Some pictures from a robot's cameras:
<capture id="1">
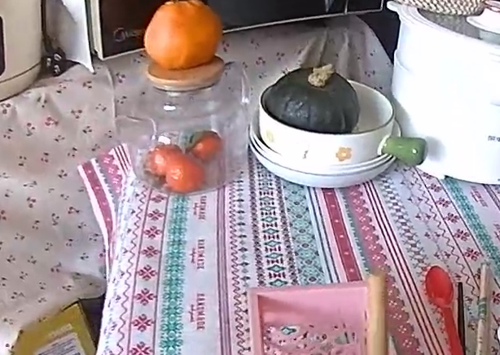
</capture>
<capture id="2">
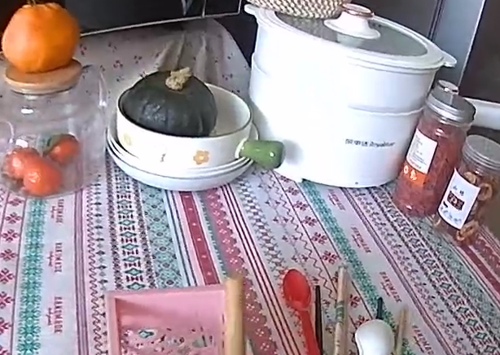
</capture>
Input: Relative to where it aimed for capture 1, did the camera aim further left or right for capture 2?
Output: right
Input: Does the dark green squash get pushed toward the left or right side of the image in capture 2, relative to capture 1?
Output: left
